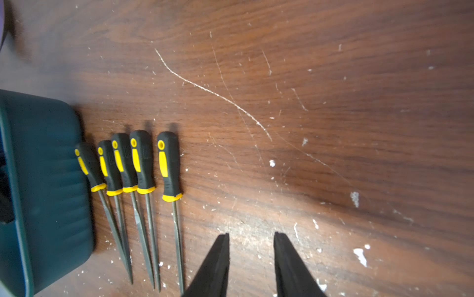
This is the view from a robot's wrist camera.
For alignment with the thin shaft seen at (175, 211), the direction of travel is left.
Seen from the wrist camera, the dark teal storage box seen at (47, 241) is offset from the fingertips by two hundred thirty-eight millimetres left.
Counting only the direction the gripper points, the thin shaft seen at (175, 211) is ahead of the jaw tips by sixty-three millimetres.
